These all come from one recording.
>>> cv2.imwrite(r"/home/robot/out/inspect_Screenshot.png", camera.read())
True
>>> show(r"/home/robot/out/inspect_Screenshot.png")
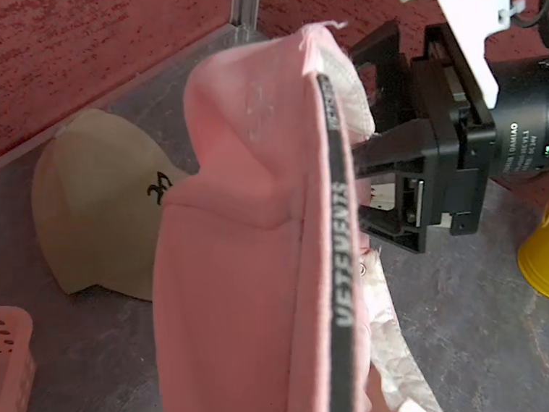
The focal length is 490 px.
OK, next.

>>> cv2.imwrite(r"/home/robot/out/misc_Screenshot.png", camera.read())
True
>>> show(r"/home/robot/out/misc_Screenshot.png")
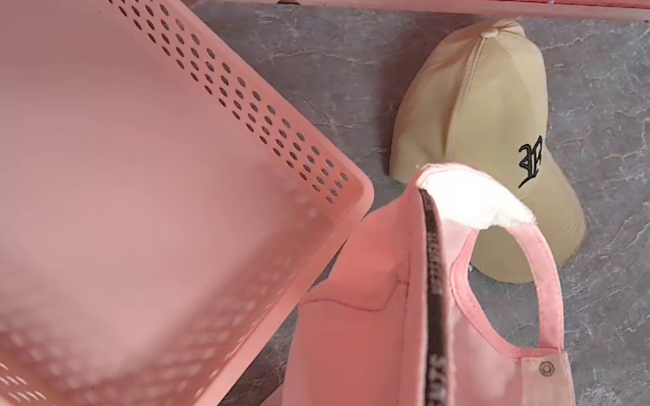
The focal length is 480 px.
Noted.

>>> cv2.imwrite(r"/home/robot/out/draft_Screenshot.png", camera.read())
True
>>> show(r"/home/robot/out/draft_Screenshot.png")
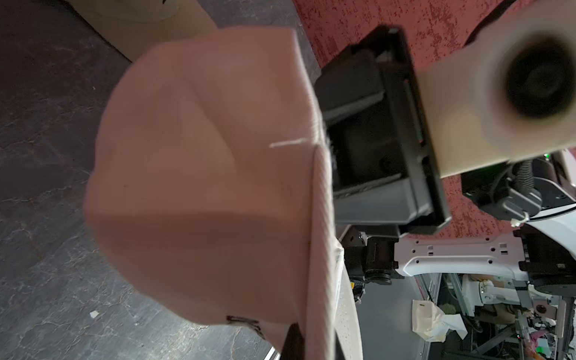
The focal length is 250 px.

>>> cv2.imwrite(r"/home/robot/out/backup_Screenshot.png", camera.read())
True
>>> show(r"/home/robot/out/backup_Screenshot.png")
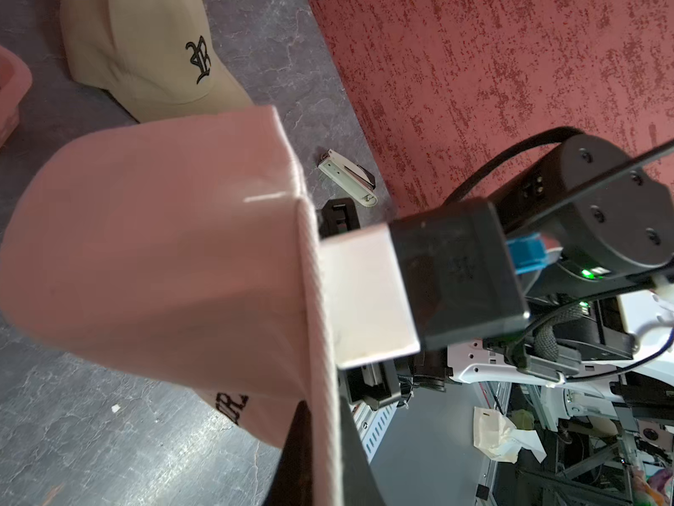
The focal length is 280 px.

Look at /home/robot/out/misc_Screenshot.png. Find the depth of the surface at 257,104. Maybe 0.404 m.
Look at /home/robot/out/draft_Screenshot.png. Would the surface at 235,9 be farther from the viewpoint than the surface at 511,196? yep
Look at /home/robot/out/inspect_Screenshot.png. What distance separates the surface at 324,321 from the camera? The depth is 0.072 m.
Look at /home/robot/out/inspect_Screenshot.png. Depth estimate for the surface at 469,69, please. 0.242 m from the camera.
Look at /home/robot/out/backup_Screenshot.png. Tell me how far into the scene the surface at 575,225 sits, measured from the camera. I'd say 0.126 m.
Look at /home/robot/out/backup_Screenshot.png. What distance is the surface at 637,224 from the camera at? 0.135 m, roughly.
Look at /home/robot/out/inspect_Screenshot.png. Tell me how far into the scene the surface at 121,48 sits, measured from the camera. 0.721 m.
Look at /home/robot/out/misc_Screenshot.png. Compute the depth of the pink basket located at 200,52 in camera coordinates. It's about 0.408 m away.
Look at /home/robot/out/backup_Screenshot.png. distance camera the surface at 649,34 Estimated at 0.438 m.
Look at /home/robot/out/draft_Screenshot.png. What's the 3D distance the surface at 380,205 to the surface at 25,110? roughly 0.362 m
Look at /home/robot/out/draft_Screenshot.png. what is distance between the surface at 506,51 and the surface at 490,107 ~0.016 m
